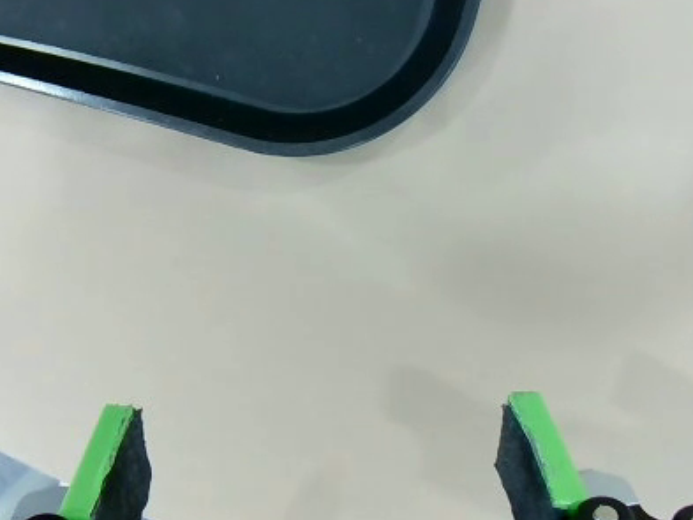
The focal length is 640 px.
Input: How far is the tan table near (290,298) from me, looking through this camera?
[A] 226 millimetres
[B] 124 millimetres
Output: A
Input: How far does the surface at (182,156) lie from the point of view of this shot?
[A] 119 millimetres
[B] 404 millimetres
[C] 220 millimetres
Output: C
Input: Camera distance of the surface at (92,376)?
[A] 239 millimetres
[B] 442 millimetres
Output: A
